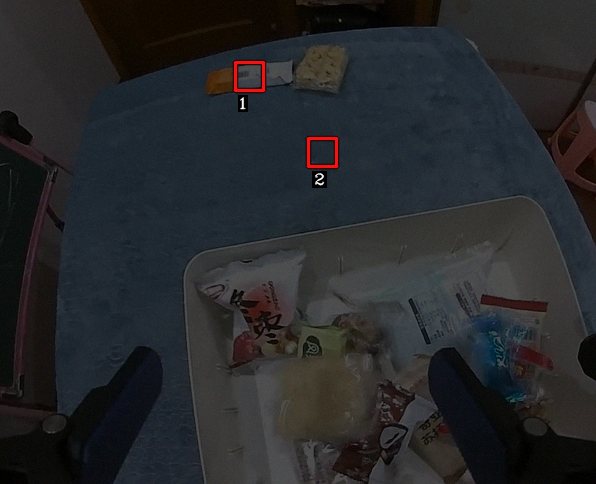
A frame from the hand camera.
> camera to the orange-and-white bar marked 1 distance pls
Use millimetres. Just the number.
458
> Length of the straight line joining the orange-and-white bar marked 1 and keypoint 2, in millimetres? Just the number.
166
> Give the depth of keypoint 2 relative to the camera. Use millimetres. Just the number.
411
